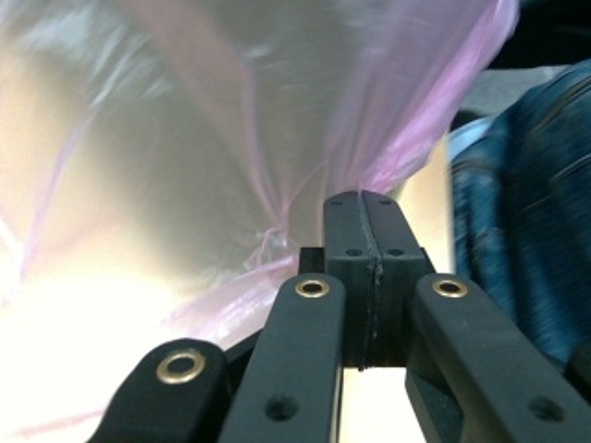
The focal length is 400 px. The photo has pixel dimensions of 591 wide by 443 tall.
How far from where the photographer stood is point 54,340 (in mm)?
216

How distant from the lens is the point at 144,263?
23.0 centimetres

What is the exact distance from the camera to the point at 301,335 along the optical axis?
0.064 meters

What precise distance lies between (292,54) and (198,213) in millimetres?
102

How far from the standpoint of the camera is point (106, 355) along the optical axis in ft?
0.700

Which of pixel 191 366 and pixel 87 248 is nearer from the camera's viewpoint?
pixel 191 366

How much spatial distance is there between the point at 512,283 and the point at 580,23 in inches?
13.96

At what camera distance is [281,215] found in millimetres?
227

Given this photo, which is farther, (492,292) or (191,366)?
(492,292)

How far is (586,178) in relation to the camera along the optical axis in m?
0.186

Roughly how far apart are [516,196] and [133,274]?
0.236 m

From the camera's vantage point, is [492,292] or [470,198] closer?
[492,292]

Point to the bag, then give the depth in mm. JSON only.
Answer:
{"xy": [239, 139], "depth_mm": 226}

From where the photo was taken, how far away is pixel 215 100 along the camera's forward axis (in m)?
0.224

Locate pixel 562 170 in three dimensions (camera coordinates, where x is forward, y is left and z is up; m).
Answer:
(0.204, -0.143, 0.027)

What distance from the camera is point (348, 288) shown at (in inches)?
3.43

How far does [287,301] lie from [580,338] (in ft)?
0.613

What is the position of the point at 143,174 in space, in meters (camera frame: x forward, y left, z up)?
(0.233, 0.086, 0.027)
